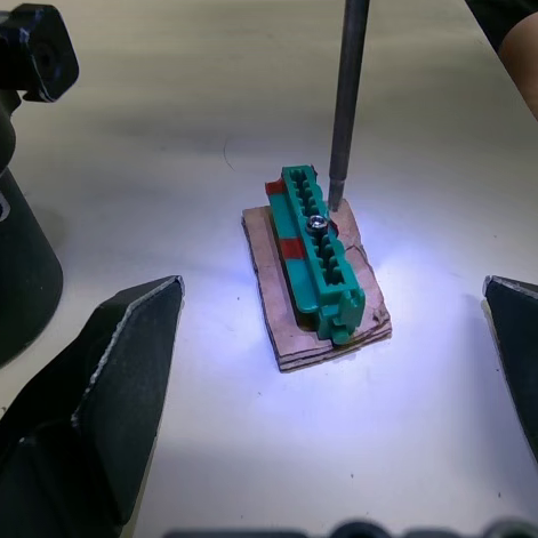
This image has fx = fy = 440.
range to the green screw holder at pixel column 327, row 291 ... 0.090 meters
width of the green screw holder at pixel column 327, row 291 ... 0.014 meters
